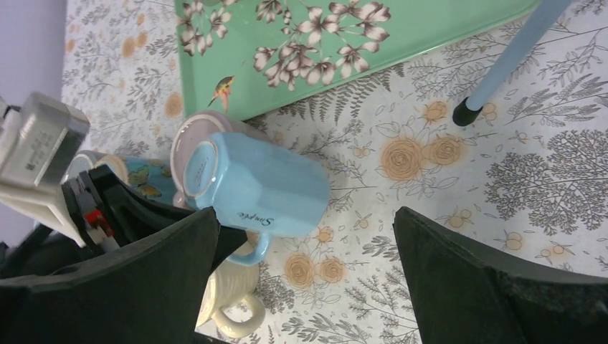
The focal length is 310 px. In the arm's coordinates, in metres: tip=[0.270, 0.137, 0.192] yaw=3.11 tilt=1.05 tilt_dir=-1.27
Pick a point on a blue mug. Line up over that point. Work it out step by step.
Blue mug: pixel (262, 185)
Going straight down, the gripper lands at: (399, 207)
Offset right in the image ≈ -0.070 m
Offset up in the image ≈ 0.018 m
Image right, in the arm's axes = (cos(yaw), sin(yaw)) = (cos(3.11), sin(3.11)) = (-1.000, 0.032)
Image up, in the arm's axes = (-sin(yaw), cos(yaw)) = (-0.032, -1.000)
Move = offset right * image right + offset up * image up = -0.070 * (-1.000, 0.032) + 0.018 * (-0.032, -1.000) = (0.069, -0.020) m
Target = tip + move = (0.270, 0.137) + (0.069, -0.020) = (0.339, 0.117) m
Distance to move = sqrt(0.069^2 + (-0.020)^2) = 0.072 m
Lined up to begin with (within 0.02 m)? 0.072 >= 0.02, so no
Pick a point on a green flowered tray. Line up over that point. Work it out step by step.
Green flowered tray: pixel (271, 50)
Going straight down, the gripper lands at: (399, 207)
Offset right in the image ≈ -0.152 m
Offset up in the image ≈ 0.199 m
Image right, in the arm's axes = (cos(yaw), sin(yaw)) = (cos(3.11), sin(3.11)) = (-1.000, 0.032)
Image up, in the arm's axes = (-sin(yaw), cos(yaw)) = (-0.032, -1.000)
Move = offset right * image right + offset up * image up = -0.152 * (-1.000, 0.032) + 0.199 * (-0.032, -1.000) = (0.146, -0.204) m
Target = tip + move = (0.270, 0.137) + (0.146, -0.204) = (0.416, -0.067) m
Distance to move = sqrt(0.146^2 + (-0.204)^2) = 0.251 m
Lined up to begin with (within 0.02 m)? 0.251 >= 0.02, so no
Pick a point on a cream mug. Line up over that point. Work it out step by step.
Cream mug: pixel (233, 279)
Going straight down, the gripper lands at: (399, 207)
Offset right in the image ≈ -0.169 m
Offset up in the image ≈ -0.078 m
Image right, in the arm's axes = (cos(yaw), sin(yaw)) = (cos(3.11), sin(3.11)) = (-1.000, 0.032)
Image up, in the arm's axes = (-sin(yaw), cos(yaw)) = (-0.032, -1.000)
Move = offset right * image right + offset up * image up = -0.169 * (-1.000, 0.032) + (-0.078) * (-0.032, -1.000) = (0.171, 0.073) m
Target = tip + move = (0.270, 0.137) + (0.171, 0.073) = (0.441, 0.210) m
Distance to move = sqrt(0.171^2 + 0.073^2) = 0.186 m
Lined up to begin with (within 0.02 m)? 0.186 >= 0.02, so no
